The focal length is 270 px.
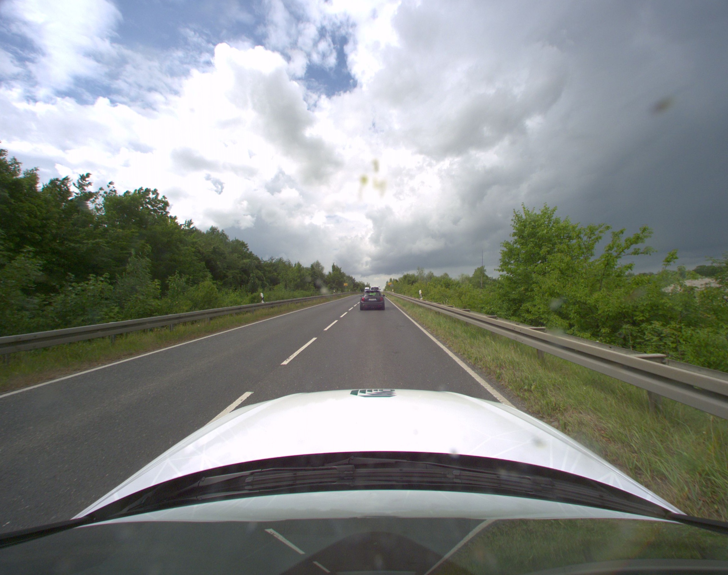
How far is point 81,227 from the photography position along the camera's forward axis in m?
16.0

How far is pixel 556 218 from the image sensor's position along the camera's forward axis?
960 centimetres

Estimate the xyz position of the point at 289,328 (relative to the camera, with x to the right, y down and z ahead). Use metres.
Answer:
(-3.10, 1.64, 10.70)

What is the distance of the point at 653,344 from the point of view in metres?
5.14

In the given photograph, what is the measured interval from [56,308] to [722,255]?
54.0ft

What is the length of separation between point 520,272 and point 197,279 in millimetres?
25476

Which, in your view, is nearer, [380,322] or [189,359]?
[189,359]

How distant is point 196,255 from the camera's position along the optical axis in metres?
29.0

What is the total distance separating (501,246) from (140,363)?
11.7 m

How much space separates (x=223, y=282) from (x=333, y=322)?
27.4 meters

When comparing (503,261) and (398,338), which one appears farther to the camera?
(503,261)

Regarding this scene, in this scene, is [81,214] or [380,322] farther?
[81,214]

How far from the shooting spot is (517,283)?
32.2 feet

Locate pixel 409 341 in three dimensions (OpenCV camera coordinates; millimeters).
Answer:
(1135, 1532, 7567)

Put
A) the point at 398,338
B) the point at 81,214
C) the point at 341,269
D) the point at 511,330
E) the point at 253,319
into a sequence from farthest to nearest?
the point at 341,269
the point at 81,214
the point at 253,319
the point at 398,338
the point at 511,330

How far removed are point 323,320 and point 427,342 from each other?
6.53m

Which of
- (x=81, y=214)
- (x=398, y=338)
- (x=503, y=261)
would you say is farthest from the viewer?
(x=81, y=214)

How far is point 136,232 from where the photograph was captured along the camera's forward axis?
17.4 meters

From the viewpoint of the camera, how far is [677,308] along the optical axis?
5342 millimetres

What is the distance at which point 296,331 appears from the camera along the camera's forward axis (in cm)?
986

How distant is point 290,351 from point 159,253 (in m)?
20.6

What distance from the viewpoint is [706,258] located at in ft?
17.2

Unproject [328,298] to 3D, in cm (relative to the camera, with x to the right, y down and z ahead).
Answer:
(-569, 174, 3785)
